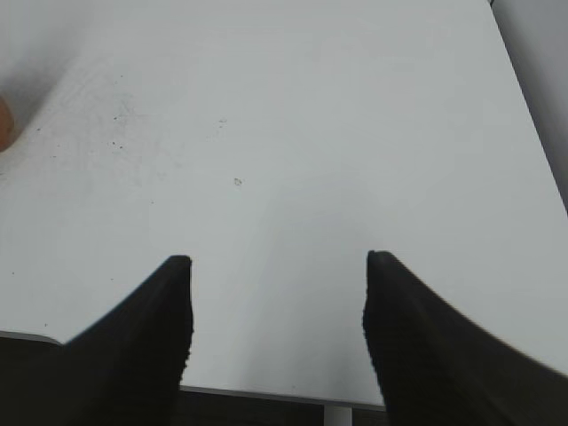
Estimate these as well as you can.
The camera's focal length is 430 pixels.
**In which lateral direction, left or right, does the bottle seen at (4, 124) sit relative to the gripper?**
left

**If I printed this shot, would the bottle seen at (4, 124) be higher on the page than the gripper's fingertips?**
yes

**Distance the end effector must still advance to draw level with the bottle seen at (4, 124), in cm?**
31.5

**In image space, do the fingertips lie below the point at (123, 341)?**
no

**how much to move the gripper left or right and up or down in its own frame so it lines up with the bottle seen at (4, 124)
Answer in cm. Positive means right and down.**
(-25.7, 3.7)

